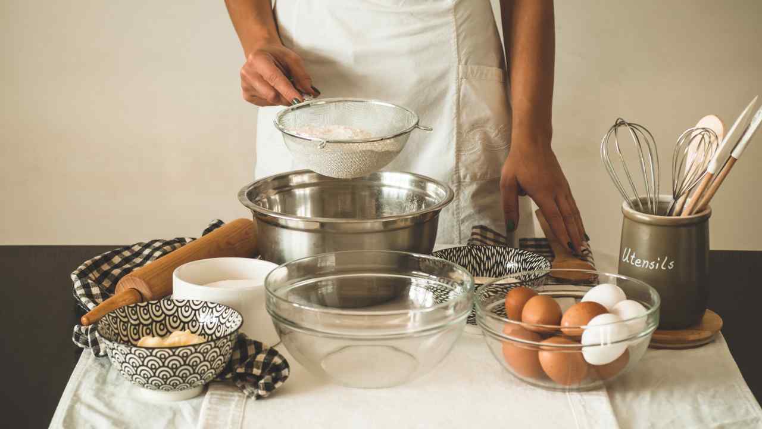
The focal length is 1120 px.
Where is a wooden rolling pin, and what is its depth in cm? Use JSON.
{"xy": [166, 264], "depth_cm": 128.9}
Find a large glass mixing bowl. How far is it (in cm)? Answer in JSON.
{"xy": [369, 314], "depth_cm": 106.6}
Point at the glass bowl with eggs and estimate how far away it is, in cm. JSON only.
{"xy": [567, 326], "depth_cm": 108.2}
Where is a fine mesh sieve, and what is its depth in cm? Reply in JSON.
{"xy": [347, 151], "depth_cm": 134.4}
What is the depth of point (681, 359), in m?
1.19
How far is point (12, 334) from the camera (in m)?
1.25
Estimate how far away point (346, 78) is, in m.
1.66
